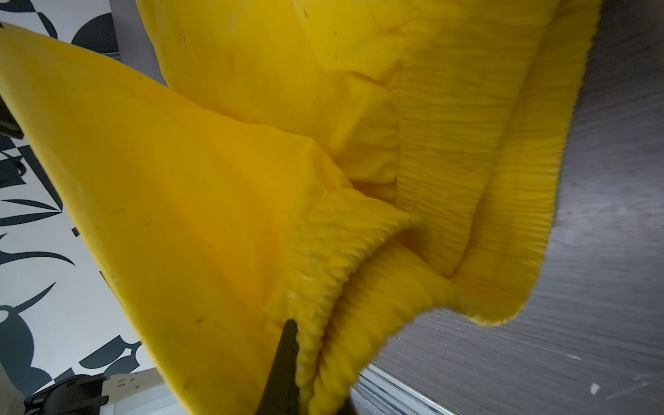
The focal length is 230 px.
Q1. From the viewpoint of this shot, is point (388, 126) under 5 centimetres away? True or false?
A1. false

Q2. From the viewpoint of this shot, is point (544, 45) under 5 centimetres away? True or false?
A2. false

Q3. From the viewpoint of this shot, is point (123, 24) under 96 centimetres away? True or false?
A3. true

